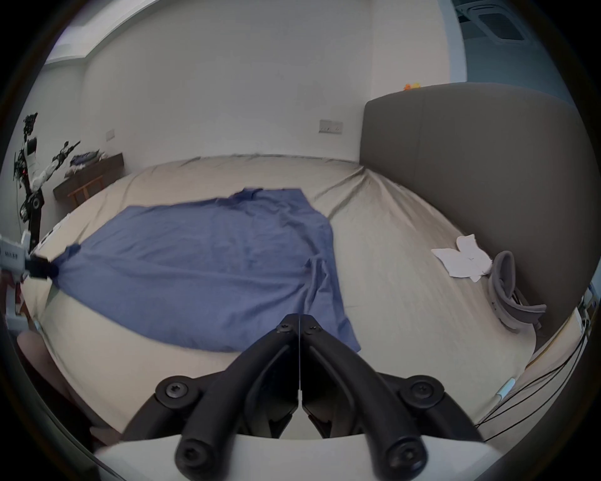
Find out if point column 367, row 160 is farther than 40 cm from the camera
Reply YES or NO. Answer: YES
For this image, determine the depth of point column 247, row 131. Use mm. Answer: 1137
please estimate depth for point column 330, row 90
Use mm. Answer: 984
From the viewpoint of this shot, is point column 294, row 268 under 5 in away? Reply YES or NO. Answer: NO
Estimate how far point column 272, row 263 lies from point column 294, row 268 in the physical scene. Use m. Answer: 0.036
